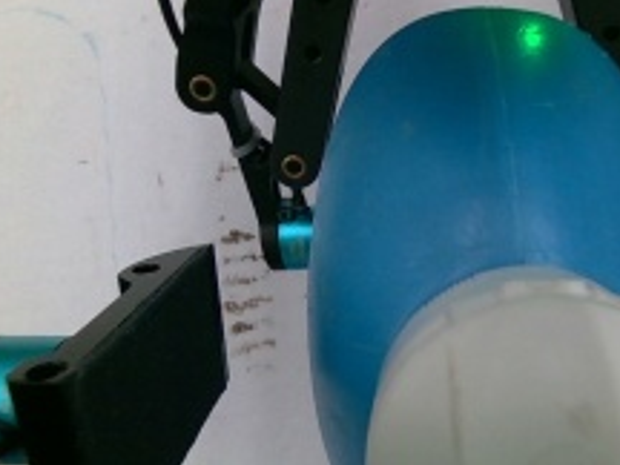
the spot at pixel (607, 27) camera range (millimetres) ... 125
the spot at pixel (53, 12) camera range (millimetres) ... 336
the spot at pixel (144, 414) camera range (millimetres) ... 86
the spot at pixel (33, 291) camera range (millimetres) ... 341
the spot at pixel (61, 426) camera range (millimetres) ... 73
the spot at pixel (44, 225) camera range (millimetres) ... 339
